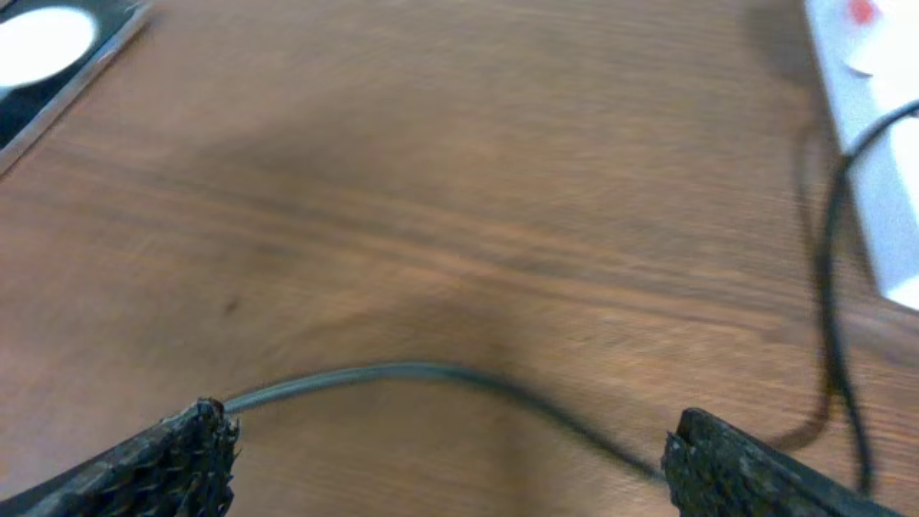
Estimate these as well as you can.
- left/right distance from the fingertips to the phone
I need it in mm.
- 204 mm to the left or so.
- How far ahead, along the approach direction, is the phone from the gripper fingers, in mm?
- Roughly 162 mm ahead of the tips.
